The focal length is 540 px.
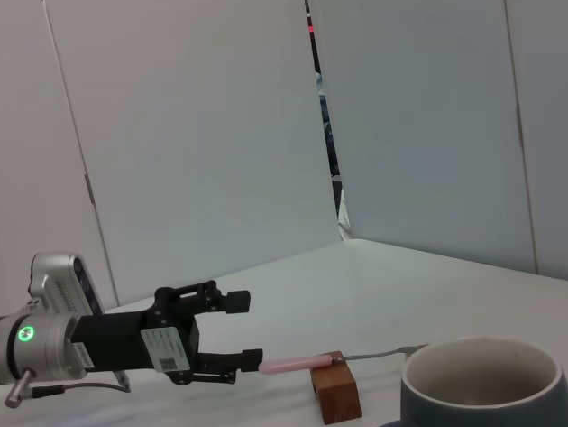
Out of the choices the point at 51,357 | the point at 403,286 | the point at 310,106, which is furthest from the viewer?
the point at 310,106

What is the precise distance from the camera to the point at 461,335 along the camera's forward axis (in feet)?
1.777

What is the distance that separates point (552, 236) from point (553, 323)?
0.447ft

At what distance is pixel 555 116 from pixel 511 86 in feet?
0.223

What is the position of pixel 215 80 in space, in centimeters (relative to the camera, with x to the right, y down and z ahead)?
(-11.5, -22.4, 92.7)

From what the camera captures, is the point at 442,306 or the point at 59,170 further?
the point at 59,170

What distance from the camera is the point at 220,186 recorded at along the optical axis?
0.945m

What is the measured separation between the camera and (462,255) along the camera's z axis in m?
0.780

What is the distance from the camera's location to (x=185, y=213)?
92.8cm

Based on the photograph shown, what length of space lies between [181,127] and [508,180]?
51.8cm

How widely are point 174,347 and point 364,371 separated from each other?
0.578ft

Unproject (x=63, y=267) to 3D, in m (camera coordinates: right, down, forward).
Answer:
(-0.193, 0.048, 0.485)

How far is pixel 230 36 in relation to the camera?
93.0 centimetres

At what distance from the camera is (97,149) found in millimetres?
871

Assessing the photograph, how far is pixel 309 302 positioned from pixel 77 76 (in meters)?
0.499

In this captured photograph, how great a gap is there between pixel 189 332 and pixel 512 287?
396 millimetres

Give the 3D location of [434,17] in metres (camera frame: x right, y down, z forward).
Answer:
(0.197, -0.257, 0.720)

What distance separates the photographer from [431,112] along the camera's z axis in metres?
0.767

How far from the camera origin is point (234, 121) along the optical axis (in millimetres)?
945

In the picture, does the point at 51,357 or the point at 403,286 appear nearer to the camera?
the point at 51,357

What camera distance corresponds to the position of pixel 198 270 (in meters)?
0.942

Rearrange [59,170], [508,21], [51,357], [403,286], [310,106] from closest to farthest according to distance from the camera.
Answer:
[51,357]
[508,21]
[403,286]
[59,170]
[310,106]
